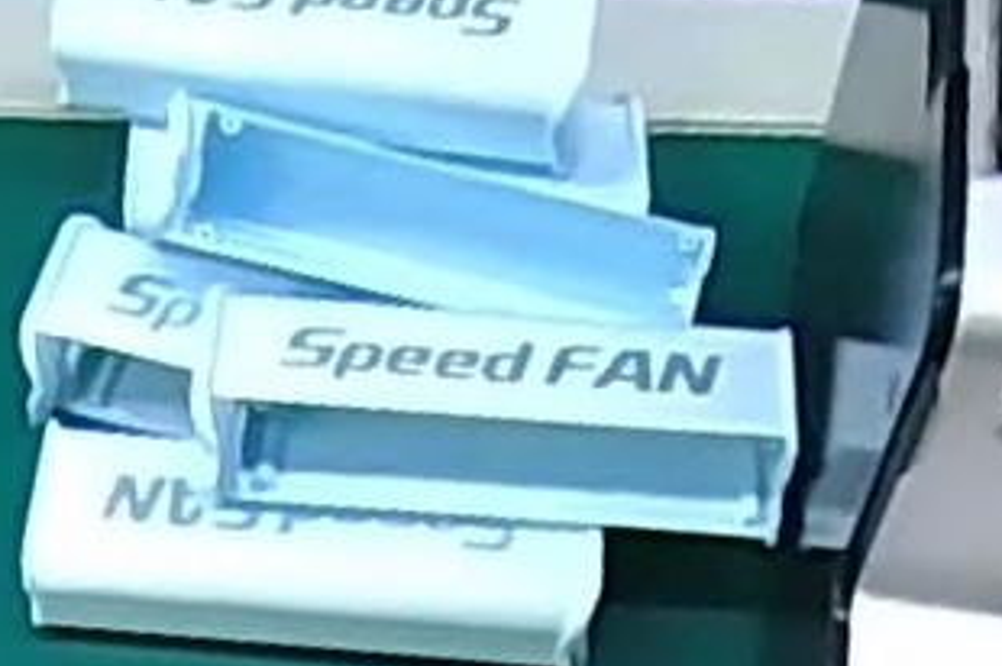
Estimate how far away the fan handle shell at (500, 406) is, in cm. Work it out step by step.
Edge pixels: (204, 397), (801, 440)
True size ≈ 10.4 cm
Size in pixels = √((801 - 204)² + (440 - 397)²) = 599 px
Focal length ≈ 2210 px
Distance from the camera = focal length × true size / size in pixels = 2210 × 10.4 / 599 = 38.4 cm
